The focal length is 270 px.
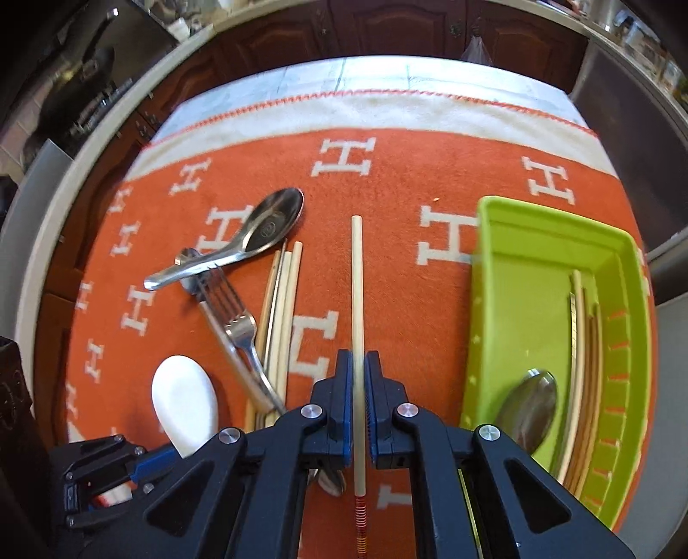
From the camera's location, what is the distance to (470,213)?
16.0cm

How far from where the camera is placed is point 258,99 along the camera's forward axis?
0.253m

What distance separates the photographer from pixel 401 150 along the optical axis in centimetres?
18.4

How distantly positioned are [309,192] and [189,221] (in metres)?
0.118

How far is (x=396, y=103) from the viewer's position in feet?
0.677

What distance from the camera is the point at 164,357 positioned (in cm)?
16.4

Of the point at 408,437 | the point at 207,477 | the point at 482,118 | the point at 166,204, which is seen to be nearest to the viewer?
the point at 207,477

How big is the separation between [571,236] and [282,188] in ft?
0.674

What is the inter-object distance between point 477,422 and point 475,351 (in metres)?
0.041

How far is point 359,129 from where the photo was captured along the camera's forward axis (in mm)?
199

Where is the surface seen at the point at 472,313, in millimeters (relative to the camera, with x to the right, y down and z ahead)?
(66, 11, 139)

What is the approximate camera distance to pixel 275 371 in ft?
0.479

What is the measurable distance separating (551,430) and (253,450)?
0.159m

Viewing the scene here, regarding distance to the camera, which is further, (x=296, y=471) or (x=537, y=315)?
(x=537, y=315)

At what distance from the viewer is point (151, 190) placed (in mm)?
234

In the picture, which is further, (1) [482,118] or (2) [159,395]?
(1) [482,118]

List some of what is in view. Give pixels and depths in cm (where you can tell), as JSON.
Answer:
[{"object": "lone chopstick", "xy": [357, 293]}, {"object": "metal spoon", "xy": [529, 404], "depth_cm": 9.8}]

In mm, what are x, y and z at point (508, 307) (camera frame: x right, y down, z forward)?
(90, 8, 138)
